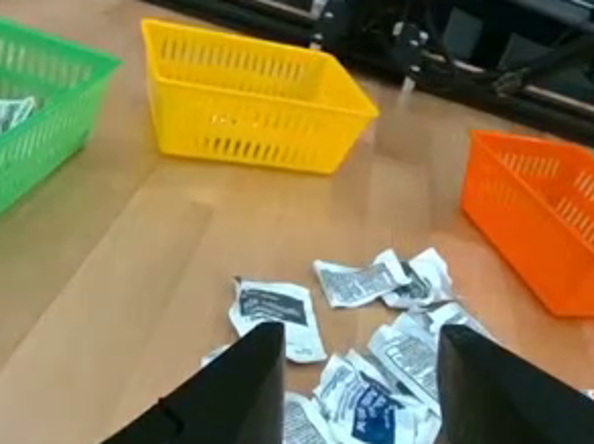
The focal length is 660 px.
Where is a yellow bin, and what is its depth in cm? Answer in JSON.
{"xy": [258, 102], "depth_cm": 40.8}
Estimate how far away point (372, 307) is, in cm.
35.3
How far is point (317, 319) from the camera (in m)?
0.332
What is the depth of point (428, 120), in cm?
63.1
